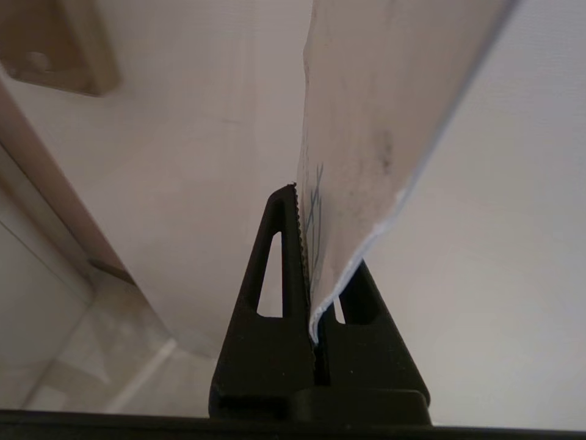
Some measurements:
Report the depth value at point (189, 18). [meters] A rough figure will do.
0.20 meters.
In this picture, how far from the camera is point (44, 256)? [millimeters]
821 millimeters.
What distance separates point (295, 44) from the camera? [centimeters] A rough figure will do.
20 centimeters.
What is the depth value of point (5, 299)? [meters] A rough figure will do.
0.74 meters.
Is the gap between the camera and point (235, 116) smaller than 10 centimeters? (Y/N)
N.
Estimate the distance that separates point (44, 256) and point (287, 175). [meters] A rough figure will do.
0.76 meters.
